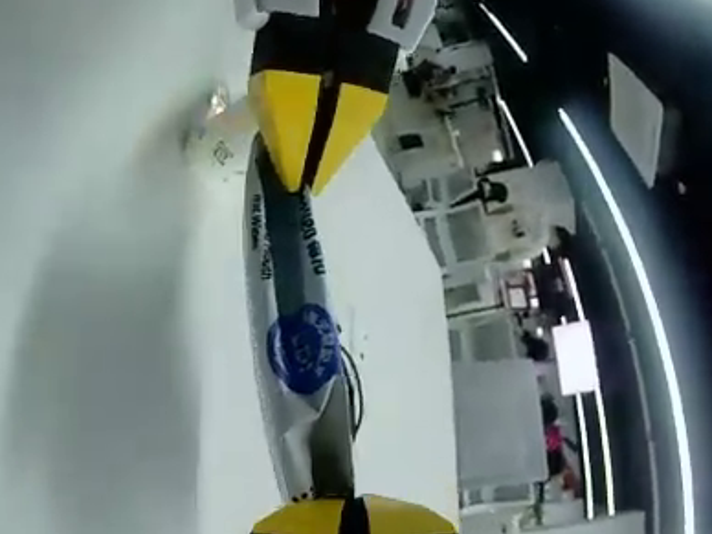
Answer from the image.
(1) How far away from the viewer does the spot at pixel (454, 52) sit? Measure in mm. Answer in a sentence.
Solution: The spot at pixel (454, 52) appears at a camera distance of 5069 mm.
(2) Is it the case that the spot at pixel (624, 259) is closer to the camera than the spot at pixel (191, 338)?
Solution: no
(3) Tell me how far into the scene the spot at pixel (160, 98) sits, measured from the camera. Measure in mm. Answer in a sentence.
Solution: The spot at pixel (160, 98) lies at roughly 269 mm from the camera.
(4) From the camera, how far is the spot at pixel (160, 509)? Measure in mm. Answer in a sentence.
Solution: From where the picture was taken, the spot at pixel (160, 509) is about 176 mm away.
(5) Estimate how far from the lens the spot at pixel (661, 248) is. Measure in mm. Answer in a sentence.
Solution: From the viewpoint of this photo, the spot at pixel (661, 248) is 3056 mm away.
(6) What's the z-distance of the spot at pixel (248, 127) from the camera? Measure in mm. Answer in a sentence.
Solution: The spot at pixel (248, 127) is at a depth of 252 mm.
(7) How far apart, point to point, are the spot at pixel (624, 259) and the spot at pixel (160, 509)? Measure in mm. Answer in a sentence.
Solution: The straight-line distance between the spot at pixel (624, 259) and the spot at pixel (160, 509) is 5387 mm.
